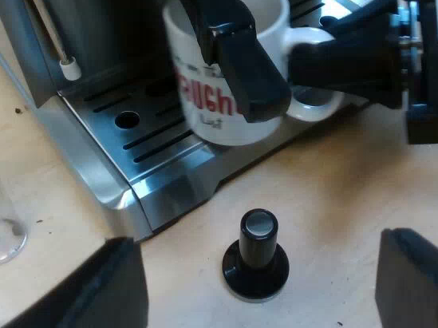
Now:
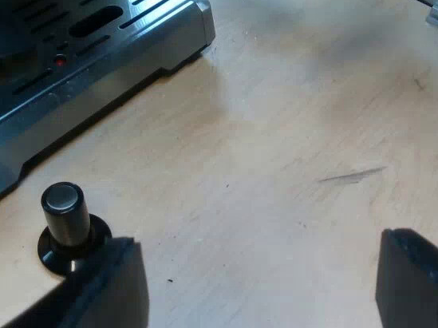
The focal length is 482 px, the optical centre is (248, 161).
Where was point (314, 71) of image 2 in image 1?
out of view
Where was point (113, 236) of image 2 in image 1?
[290, 268]
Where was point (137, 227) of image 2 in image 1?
[311, 260]
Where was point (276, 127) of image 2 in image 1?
out of view
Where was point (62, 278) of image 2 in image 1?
[239, 297]
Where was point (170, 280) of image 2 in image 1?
[340, 323]
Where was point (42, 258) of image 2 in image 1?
[225, 273]
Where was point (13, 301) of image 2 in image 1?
[196, 309]
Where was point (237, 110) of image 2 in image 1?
[420, 156]
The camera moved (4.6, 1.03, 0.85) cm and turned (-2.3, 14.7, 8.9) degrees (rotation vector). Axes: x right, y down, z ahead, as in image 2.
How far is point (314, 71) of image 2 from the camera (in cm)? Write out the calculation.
In image 1: out of view, so can't triangulate
Estimated depth ~ 50.6 cm
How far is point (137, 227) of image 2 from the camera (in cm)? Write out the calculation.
In image 1: (311, 260)
Lens distortion: small
Corrected for the turn = (311, 260) rotated by (2.3, -14.7, -8.9) degrees = (200, 238)
Parallax in x = 200 - 137 = 63 px
Pixels from centre = 200 - 248 = -48 px
Depth = (focal length * move right - pixels from centre * move ahead) / parallax = (482 * 4.6 - (-48) * 0.85) / 63 = (2217.2 - (-40.8)) / 63 = 2258 / 63 = 35.8 cm
